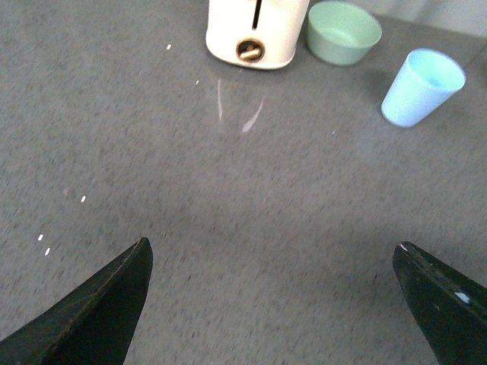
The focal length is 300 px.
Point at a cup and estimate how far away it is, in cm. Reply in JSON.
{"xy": [421, 87], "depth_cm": 37.1}
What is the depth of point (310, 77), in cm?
46.2
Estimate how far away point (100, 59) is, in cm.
41.7
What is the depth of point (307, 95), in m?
0.44
